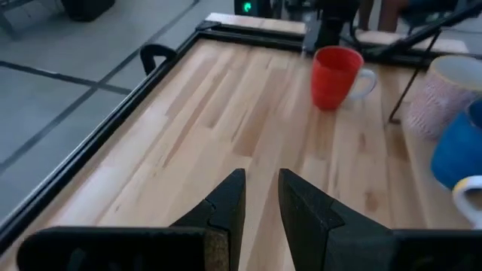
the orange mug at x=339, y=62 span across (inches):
4.6
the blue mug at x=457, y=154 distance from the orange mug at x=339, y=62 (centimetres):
25.9
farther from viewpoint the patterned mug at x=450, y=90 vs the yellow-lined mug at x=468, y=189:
patterned mug
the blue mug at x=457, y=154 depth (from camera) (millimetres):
286
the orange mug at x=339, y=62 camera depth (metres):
0.474
